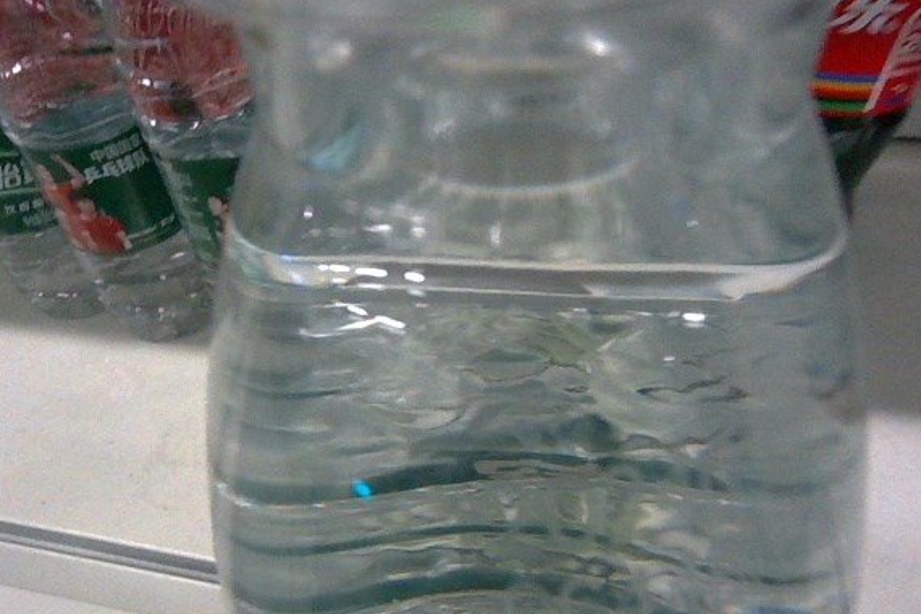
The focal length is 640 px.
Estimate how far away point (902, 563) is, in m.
0.228
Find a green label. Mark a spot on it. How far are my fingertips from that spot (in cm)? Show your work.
Where the fingertips would meet: pixel (498, 518), depth ≈ 10.1 cm
Green label: pixel (105, 189), depth ≈ 28.1 cm
Ahead = object depth - fingertip depth = 28.1 - 10.1 = 18.0 cm
Right of the fingertips ≈ -15.7 cm
Down from the fingertips ≈ -10.4 cm
Straight-line distance = sqrt(ahead^2 + right^2 + down^2) = sqrt(18.0^2 + (-15.7)^2 + (-10.4)^2) = 26.1 cm
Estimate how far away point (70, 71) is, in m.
0.249
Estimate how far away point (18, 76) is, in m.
0.248
